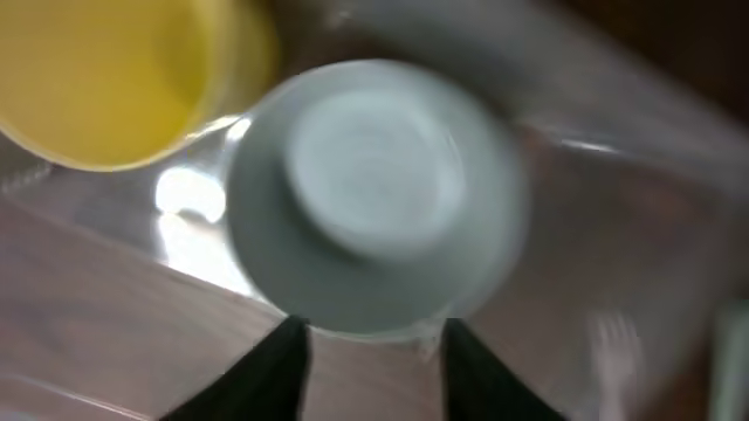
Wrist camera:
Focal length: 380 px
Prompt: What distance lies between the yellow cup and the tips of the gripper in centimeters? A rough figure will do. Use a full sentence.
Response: From the fingertips, the distance to the yellow cup comes to 13 cm.

